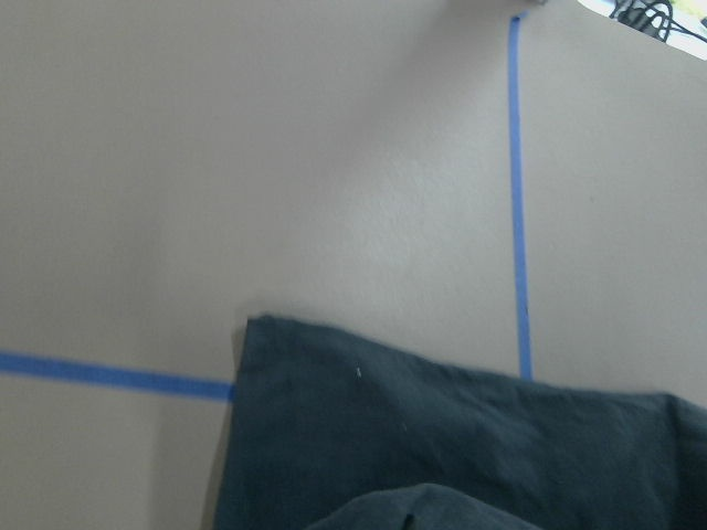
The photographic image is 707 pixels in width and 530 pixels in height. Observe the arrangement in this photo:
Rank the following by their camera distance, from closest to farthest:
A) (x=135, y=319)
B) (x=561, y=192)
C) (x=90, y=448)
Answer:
(x=90, y=448), (x=135, y=319), (x=561, y=192)

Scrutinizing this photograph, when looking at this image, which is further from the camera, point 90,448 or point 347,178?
point 347,178

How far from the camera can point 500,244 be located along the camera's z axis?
1.226ft

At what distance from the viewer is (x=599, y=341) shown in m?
0.38

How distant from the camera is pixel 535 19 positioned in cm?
46.8

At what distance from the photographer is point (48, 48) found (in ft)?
0.99

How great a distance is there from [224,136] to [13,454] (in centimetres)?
20.5

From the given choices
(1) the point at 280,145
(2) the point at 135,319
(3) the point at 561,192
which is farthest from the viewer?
(3) the point at 561,192

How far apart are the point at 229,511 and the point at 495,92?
36.0 cm

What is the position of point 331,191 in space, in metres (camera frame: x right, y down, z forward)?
(-0.015, -0.050, 0.338)

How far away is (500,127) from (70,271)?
12.67 inches

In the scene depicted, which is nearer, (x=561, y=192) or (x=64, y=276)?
(x=64, y=276)

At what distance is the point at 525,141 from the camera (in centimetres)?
41.5

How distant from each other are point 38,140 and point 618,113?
461 mm

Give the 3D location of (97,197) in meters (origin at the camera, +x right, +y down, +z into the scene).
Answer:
(-0.142, -0.039, 0.285)

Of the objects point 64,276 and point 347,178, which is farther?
point 347,178

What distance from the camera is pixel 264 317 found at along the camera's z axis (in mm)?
290

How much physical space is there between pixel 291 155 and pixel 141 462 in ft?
0.65

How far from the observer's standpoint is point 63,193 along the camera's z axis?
28.0 centimetres

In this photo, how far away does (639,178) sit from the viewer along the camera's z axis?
450 mm

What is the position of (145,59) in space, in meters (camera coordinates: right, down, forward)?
(-0.131, -0.131, 0.322)

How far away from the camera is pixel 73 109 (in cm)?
29.6

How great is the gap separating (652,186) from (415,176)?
23.6 cm
